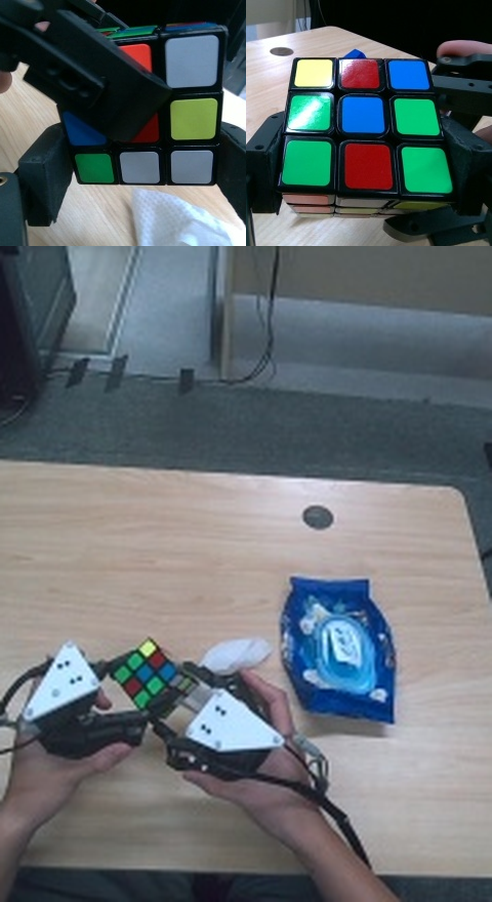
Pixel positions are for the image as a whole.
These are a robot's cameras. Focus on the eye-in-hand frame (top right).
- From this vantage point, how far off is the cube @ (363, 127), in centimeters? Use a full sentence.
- The cube @ (363, 127) sits 8.8 cm from the camera.
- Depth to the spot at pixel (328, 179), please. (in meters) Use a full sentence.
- Along the camera's viewing axis, the spot at pixel (328, 179) is 0.077 m out.
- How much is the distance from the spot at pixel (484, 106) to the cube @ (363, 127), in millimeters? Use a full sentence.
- The distance of the spot at pixel (484, 106) from the cube @ (363, 127) is about 86 mm.
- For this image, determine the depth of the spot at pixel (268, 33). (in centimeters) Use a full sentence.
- Relative to the camera, the spot at pixel (268, 33) sits at a depth of 168.4 cm.
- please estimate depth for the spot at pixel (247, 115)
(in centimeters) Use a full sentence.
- From the lens, the spot at pixel (247, 115) is about 27.1 cm away.
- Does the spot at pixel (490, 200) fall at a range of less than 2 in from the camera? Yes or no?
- no
